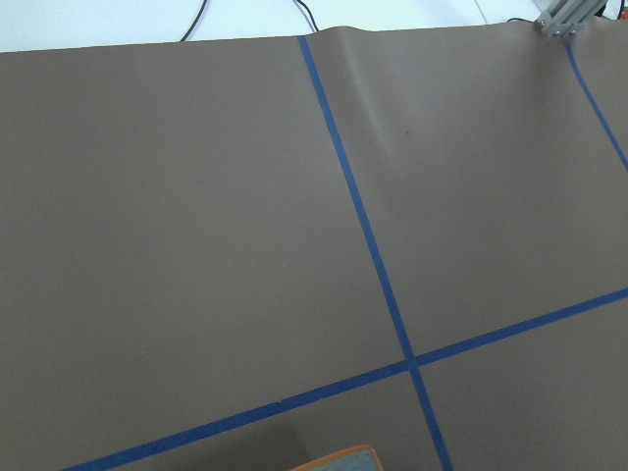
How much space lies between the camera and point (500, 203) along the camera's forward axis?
0.539m

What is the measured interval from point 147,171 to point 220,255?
111 millimetres

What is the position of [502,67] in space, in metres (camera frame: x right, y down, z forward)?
(0.258, -0.232, 0.620)

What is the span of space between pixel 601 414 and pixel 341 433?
0.284 meters

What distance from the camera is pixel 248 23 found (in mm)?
677

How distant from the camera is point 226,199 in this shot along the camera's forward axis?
456 millimetres

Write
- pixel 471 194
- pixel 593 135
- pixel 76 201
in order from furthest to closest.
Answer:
pixel 593 135
pixel 471 194
pixel 76 201

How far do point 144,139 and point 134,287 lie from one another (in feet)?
0.497

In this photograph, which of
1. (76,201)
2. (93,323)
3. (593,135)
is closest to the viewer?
(93,323)

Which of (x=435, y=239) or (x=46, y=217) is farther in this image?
(x=435, y=239)

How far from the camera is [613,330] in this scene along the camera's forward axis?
51.5 centimetres

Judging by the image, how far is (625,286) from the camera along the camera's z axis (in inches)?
21.31

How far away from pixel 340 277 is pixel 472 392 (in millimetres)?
172

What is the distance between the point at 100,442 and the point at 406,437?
0.858 feet

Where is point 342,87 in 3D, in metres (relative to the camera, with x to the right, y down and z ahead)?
(0.034, -0.178, 0.541)

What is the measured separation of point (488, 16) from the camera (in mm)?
817

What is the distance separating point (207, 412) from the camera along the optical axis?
1.264 ft

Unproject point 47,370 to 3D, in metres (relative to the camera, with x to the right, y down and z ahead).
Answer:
(-0.215, 0.108, 0.367)

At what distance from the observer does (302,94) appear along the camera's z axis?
52.4 centimetres

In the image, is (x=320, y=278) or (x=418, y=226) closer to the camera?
(x=320, y=278)

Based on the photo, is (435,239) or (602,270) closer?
(435,239)

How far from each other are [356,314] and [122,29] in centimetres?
50.1

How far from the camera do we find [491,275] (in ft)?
1.644
